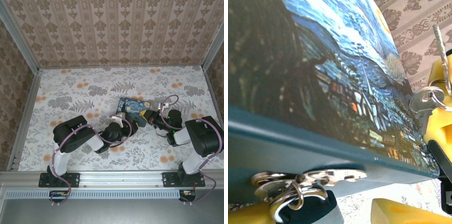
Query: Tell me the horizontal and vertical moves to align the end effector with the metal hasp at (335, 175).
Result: Jog 2 mm right and 31 mm up.
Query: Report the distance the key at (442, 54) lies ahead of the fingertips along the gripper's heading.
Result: Around 26 mm to go.
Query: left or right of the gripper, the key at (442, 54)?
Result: Right, I think.
